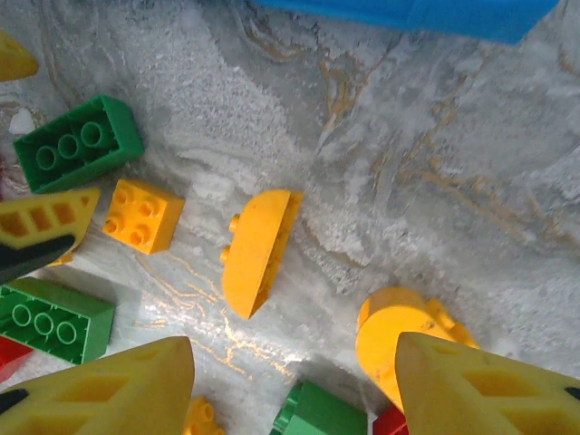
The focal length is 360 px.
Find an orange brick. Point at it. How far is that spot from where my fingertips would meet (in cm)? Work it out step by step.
Where the fingertips would meet: pixel (295, 351), depth: about 9.3 cm
Orange brick: pixel (258, 253), depth: about 16.1 cm
Forward = object depth - fingertip depth = 16.1 - 9.3 = 6.8 cm
Right of the fingertips: about -1.6 cm
Down from the fingertips: about -1.9 cm
Distance = sqrt(forward^2 + right^2 + down^2) = sqrt(6.8^2 + (-1.6)^2 + (-1.9)^2) = 7.2 cm
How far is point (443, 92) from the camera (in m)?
0.168
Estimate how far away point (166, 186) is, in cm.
20.3
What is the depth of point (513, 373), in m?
0.069
